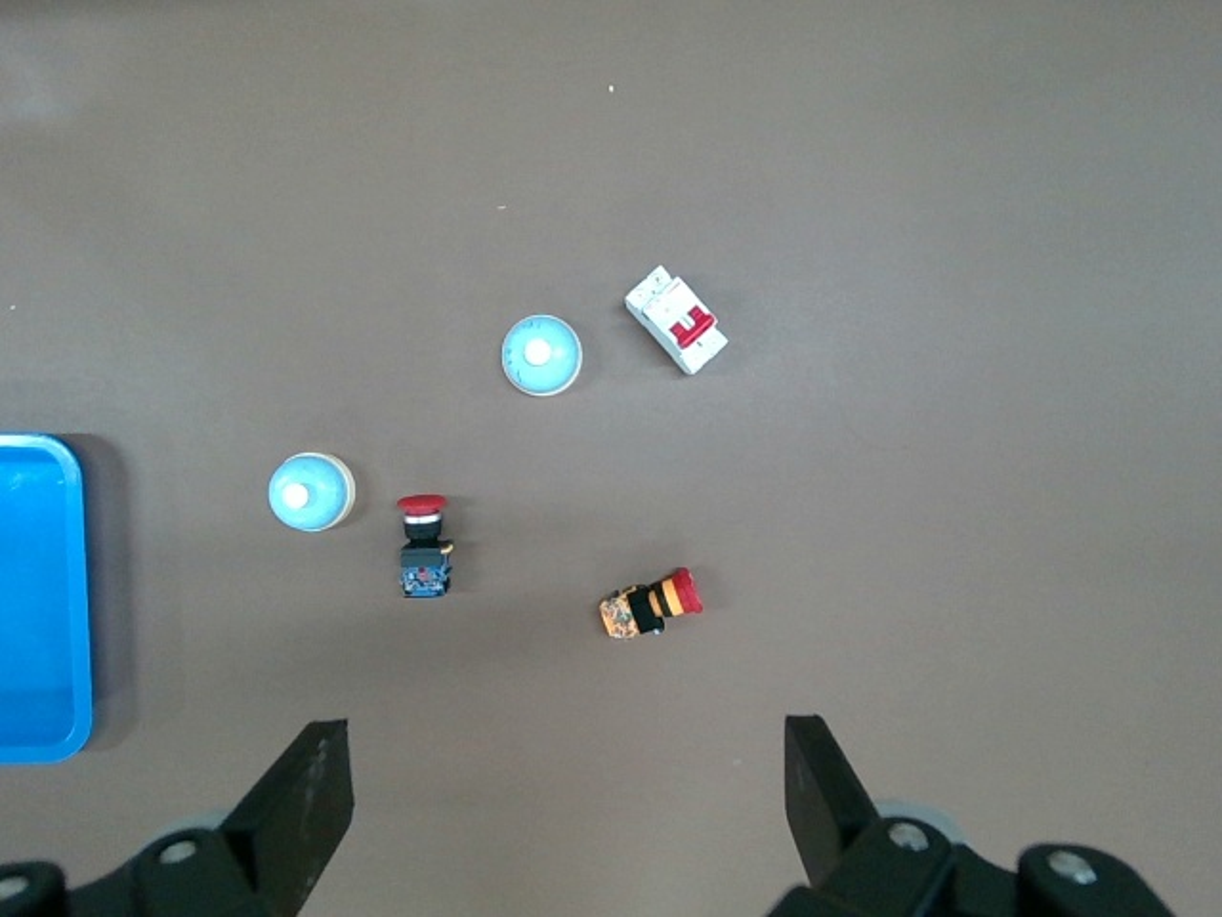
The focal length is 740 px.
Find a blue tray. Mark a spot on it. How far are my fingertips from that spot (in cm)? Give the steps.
Where the fingertips would meet: pixel (566, 730), depth ≈ 16.4 cm
Blue tray: pixel (44, 591), depth ≈ 60.5 cm
Ahead = object depth − fingertip depth = 60.5 − 16.4 = 44.1 cm
Right of the fingertips ≈ -46.1 cm
Down from the fingertips ≈ 4.8 cm
Straight-line distance = √(ahead² + right² + down²) = √(44.1² + (-46.1)² + 4.8²) = 64.0 cm
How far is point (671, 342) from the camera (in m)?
0.545
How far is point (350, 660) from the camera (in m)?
0.612
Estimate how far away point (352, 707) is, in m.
0.614
